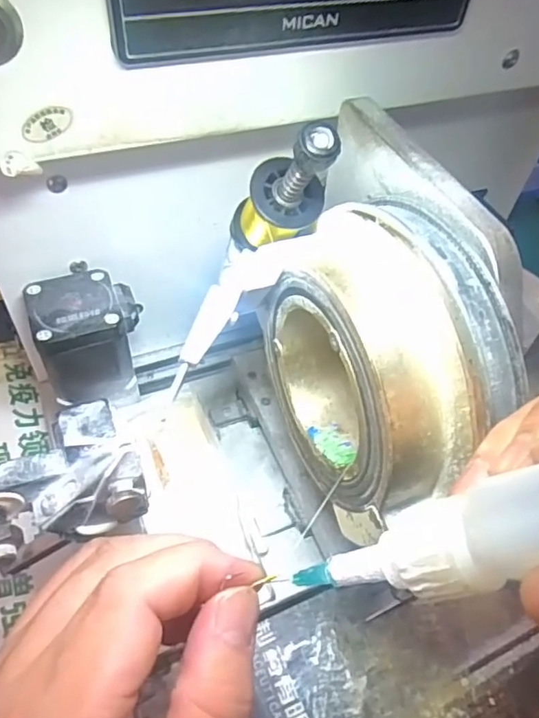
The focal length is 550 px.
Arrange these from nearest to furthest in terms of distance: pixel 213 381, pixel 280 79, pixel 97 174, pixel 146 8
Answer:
pixel 146 8, pixel 280 79, pixel 97 174, pixel 213 381

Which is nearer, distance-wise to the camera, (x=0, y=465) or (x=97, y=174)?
(x=0, y=465)

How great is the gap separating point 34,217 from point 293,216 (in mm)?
134

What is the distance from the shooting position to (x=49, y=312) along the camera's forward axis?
0.855ft

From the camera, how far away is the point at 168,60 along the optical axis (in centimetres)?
18.4

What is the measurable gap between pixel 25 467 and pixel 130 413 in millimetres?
124

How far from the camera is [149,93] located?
0.644ft

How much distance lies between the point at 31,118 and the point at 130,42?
0.043 meters

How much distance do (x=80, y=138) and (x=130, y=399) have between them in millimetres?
151

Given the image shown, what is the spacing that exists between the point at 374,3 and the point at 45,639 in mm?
233

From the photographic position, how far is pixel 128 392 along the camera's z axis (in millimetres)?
304

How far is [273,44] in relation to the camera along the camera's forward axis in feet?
0.637

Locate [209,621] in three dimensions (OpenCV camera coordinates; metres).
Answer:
(-0.017, 0.076, 0.160)

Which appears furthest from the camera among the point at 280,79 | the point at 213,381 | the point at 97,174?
the point at 213,381

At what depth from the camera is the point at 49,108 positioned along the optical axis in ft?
0.612

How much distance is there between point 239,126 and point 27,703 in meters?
0.203

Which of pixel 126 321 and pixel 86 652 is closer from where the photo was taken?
pixel 86 652

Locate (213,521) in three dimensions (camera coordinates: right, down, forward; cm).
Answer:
(-3.0, 8.7, 29.4)

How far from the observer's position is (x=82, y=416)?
8.29 inches

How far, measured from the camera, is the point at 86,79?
18.4cm

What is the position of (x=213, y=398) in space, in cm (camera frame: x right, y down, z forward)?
(-3.5, 2.5, 34.5)

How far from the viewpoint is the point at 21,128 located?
0.187 m
